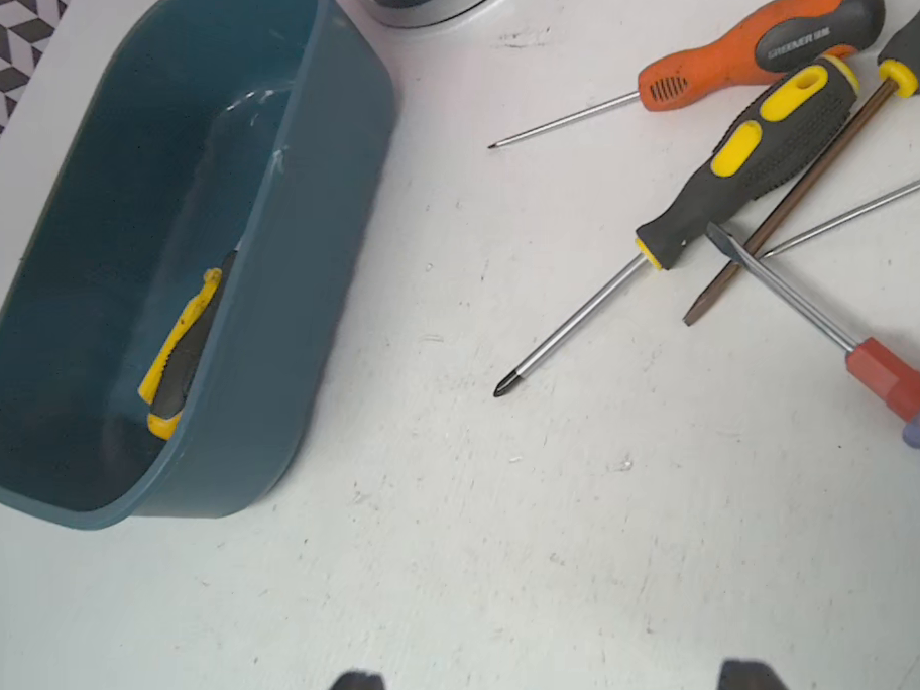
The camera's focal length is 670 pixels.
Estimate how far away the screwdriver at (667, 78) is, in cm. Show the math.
True size ~ 14.2 cm
Endpoints: (502, 138), (882, 2)
Size in pixels = sqrt((882 - 502)**2 + (138 - 2)**2) = 404 px
Distance = focal length * true size / size in pixels = 670 * 14.2 / 404 = 23.5 cm
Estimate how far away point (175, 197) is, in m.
0.374
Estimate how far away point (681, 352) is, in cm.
22.4
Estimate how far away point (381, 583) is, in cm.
24.6
